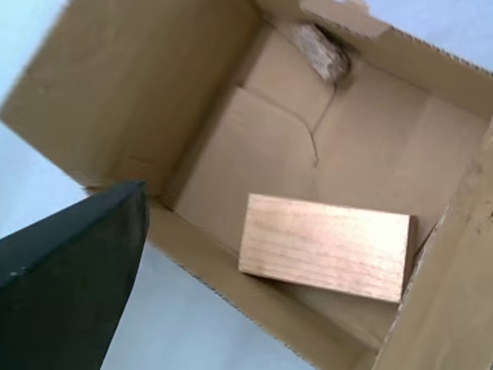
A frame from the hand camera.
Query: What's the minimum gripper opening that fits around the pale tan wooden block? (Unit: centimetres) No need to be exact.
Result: 6 cm
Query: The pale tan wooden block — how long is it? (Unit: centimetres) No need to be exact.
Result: 13 cm
